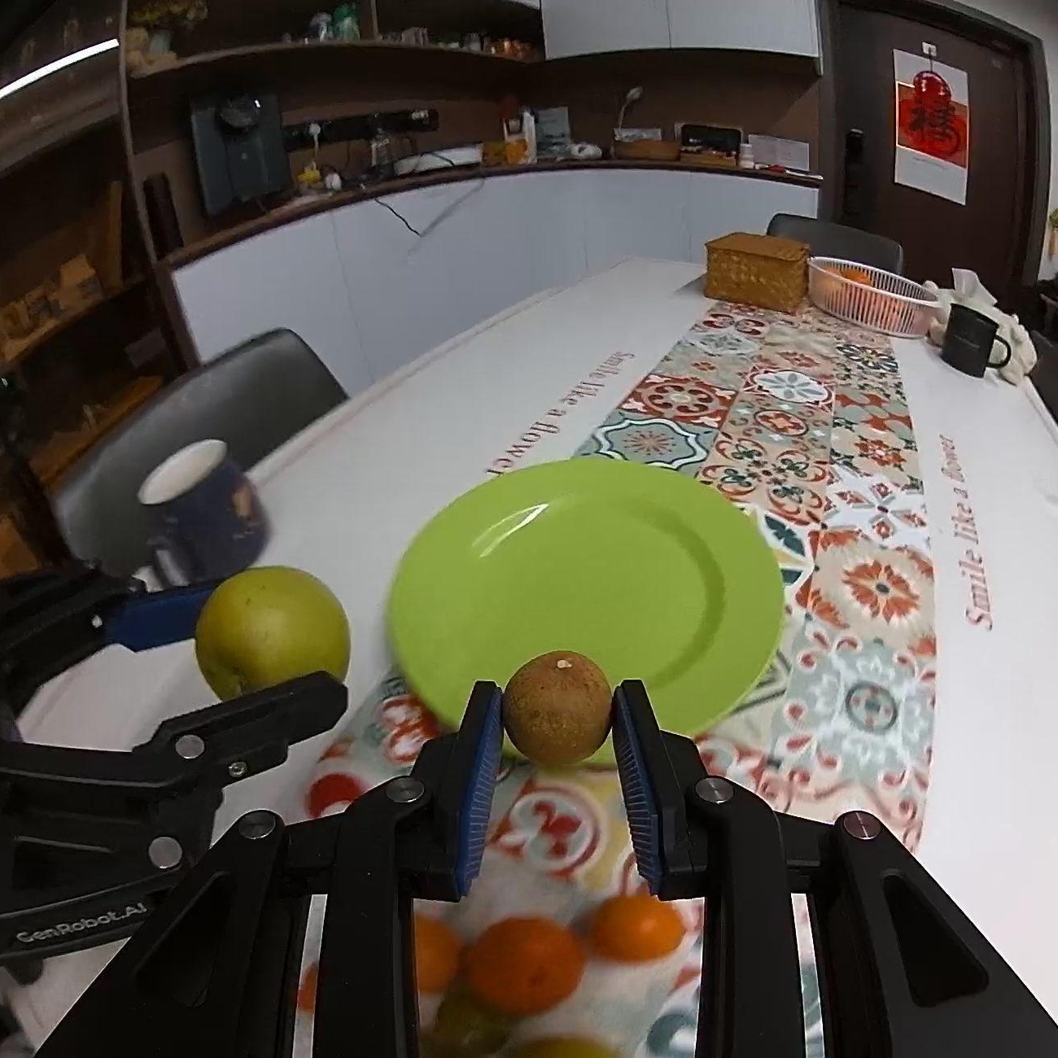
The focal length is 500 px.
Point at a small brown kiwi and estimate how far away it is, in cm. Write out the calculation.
Pixel: (557, 699)
Edges: (553, 767), (560, 651)
Size in the image = √((560 − 553)² + (767 − 651)²) = 116 px
True size ≈ 2.8 cm
Depth = focal length × true size / size in the image = 500 × 2.8 / 116 = 12.1 cm
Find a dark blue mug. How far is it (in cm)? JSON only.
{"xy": [199, 501], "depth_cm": 27.6}
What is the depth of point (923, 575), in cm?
27.7
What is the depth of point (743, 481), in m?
0.358
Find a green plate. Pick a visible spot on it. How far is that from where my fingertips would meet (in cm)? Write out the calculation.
Where the fingertips would meet: at (561, 699), depth ≈ 12.9 cm
Green plate: at (620, 563), depth ≈ 29.8 cm
Forward = object depth − fingertip depth = 29.8 − 12.9 = 16.9 cm
Right of the fingertips ≈ 3.6 cm
Down from the fingertips ≈ -3.5 cm
Total distance = √(forward² + right² + down²) = √(16.9² + 3.6² + (-3.5)²) = 17.6 cm
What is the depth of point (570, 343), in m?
0.579
